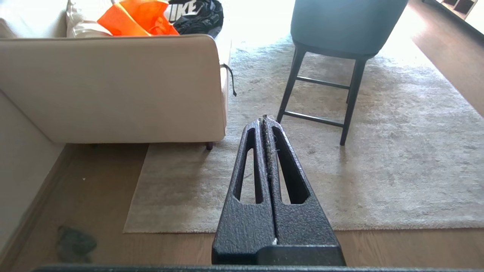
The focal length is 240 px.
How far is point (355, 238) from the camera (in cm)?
101.0
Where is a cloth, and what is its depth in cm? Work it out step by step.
Location: (73, 243)
Opposite edges: (57, 243), (96, 246)
Span in the image = sqrt((96 - 57)^2 + (246 - 243)^2) = 39 px
True span ≈ 17.0 cm
Distance = focal length * true span / span in the image = 240 * 17.0 / 39 = 104.6 cm
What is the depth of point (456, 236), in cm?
102.2
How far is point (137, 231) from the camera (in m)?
1.037
